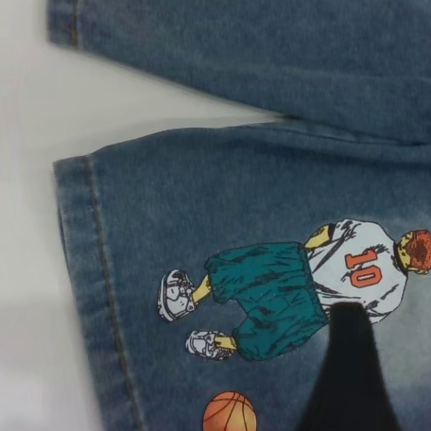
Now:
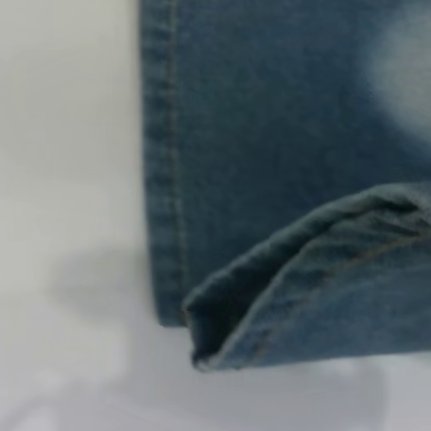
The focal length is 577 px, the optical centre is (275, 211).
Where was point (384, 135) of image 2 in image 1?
out of view
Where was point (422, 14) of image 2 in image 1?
out of view
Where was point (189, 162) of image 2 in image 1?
out of view
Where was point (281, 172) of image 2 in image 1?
out of view
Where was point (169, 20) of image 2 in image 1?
out of view
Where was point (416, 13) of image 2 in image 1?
out of view
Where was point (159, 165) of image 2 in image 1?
out of view
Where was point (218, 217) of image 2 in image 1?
out of view
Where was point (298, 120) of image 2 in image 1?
out of view
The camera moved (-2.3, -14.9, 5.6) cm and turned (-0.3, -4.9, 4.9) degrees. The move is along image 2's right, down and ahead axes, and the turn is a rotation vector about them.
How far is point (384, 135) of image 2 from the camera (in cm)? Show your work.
Match in image 1: out of view, so can't triangulate
Depth ≈ 27.3 cm
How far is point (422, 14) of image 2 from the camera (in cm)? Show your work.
Match in image 1: out of view, so can't triangulate
Depth ≈ 29.0 cm
